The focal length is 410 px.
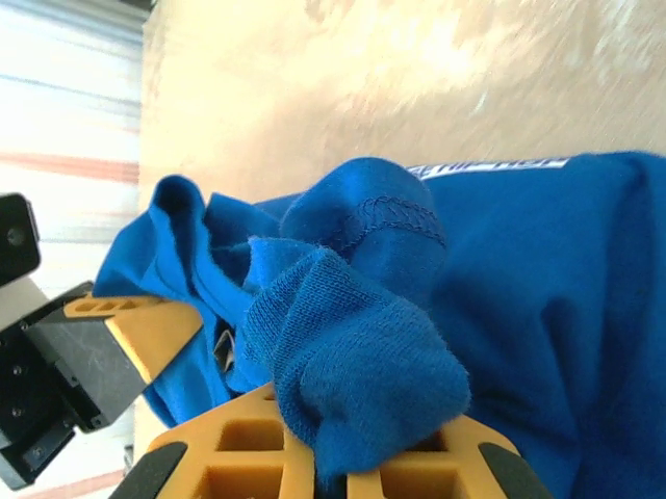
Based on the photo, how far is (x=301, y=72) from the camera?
0.938 feet

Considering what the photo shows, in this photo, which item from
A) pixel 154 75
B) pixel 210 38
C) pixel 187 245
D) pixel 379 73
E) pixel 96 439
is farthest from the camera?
pixel 96 439

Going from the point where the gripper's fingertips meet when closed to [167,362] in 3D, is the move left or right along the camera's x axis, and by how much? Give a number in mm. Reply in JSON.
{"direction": "left", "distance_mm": 77}

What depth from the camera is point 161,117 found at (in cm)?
55.3

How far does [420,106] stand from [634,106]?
9.1cm

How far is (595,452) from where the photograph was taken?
0.409 ft

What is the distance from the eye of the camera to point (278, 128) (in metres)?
0.309

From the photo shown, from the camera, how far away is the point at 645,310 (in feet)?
0.381

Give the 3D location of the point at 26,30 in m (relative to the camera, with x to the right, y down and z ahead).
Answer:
(-0.447, -0.319, 0.599)

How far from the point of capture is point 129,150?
27.28 inches

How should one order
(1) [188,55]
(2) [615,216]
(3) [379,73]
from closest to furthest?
(2) [615,216], (3) [379,73], (1) [188,55]

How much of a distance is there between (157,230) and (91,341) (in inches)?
2.27

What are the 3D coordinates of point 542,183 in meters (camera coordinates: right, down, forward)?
(0.071, -0.021, 0.137)

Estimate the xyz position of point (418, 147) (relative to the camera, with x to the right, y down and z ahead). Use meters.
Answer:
(0.043, -0.049, 0.202)

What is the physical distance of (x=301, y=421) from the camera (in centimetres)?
6.1

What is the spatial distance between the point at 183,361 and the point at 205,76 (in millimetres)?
334

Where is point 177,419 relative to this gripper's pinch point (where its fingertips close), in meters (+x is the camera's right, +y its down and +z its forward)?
(-0.081, 0.057, 0.120)

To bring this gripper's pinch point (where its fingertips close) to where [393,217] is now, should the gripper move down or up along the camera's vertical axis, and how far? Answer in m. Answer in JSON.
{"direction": "up", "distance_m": 0.040}

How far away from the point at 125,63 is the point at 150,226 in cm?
62.6

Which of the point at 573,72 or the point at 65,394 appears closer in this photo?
the point at 573,72

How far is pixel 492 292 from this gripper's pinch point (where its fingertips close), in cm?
6.7

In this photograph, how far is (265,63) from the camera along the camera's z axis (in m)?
0.326

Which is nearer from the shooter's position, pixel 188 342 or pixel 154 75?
pixel 188 342

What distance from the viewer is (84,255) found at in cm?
65.9

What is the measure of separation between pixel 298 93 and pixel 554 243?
8.42 inches

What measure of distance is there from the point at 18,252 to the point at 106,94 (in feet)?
1.870
